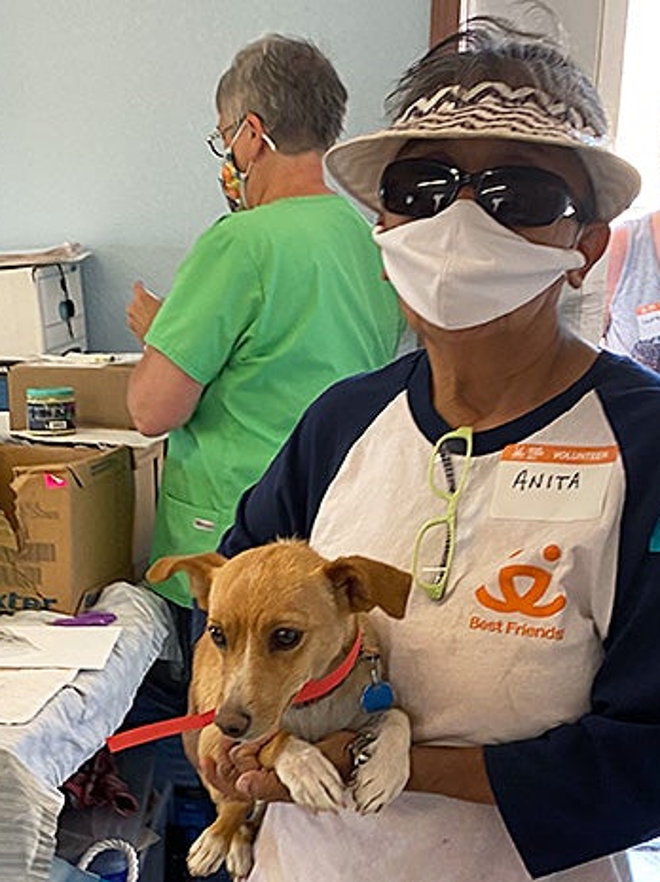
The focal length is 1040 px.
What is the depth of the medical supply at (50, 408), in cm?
189.8
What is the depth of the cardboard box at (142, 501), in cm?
191.5
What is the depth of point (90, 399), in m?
2.004
